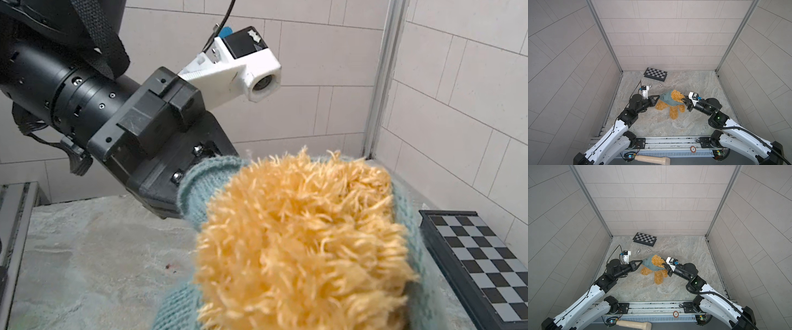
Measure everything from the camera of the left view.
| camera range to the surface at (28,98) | 10.7 inches. |
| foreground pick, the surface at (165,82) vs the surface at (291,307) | The surface at (291,307). |
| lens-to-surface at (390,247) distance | 3.3 inches. |
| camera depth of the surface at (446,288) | 21.6 inches. |
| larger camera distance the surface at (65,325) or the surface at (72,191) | The surface at (72,191). |
